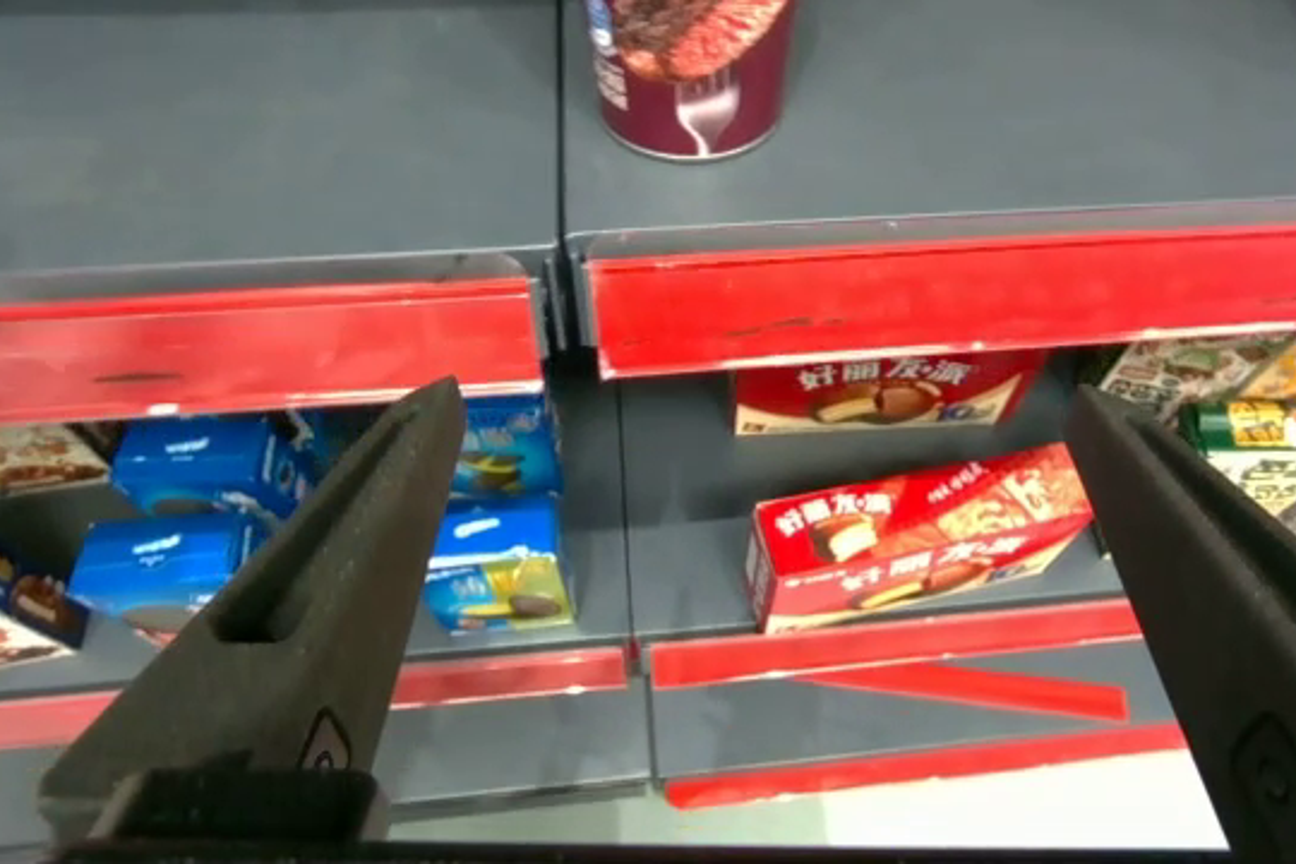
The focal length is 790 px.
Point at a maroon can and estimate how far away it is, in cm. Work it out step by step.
Pixel: (687, 51)
Opposite edges: (598, 80), (783, 80)
Size in the image = 783 − 598 = 185 px
True size ≈ 5.8 cm
Depth = focal length × true size / size in the image = 790 × 5.8 / 185 = 24.8 cm
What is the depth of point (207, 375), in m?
0.243
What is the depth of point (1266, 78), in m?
0.286
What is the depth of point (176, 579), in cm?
45.2
